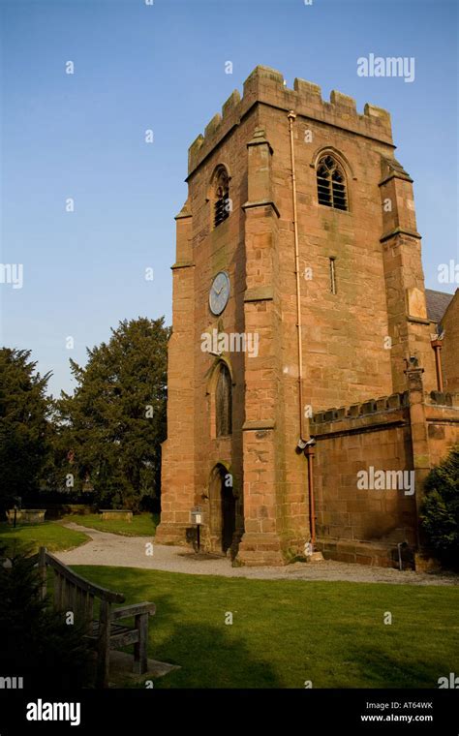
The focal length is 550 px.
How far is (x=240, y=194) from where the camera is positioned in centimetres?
1961

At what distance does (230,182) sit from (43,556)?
16.8 meters

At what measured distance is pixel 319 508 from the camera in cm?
1655

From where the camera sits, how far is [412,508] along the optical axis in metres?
12.9

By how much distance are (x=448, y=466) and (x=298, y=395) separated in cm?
589

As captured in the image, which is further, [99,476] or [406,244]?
[99,476]

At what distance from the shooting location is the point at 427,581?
36.3 feet

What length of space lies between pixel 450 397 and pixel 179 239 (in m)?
13.6

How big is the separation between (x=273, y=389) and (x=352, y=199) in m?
9.08

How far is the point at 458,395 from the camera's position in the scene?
13727 mm

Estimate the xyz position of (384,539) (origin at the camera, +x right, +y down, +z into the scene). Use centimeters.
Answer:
(391, 432, 1377)

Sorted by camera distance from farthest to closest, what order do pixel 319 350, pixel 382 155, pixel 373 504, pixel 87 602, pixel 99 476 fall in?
1. pixel 99 476
2. pixel 382 155
3. pixel 319 350
4. pixel 373 504
5. pixel 87 602

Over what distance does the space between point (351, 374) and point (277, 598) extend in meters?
10.5

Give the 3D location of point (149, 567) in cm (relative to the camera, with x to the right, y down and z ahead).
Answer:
(-204, 510, 1396)

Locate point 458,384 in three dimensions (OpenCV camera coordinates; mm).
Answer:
(9574, 708, 22906)

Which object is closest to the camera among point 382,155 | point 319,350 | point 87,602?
point 87,602

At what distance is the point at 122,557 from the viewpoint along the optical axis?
1625cm

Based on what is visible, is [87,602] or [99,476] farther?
[99,476]

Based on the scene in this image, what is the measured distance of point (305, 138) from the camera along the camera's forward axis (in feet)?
64.9

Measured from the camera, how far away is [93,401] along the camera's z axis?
123ft

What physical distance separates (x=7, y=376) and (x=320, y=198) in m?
24.0

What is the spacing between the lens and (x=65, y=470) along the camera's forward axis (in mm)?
37094

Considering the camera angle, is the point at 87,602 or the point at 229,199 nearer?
the point at 87,602
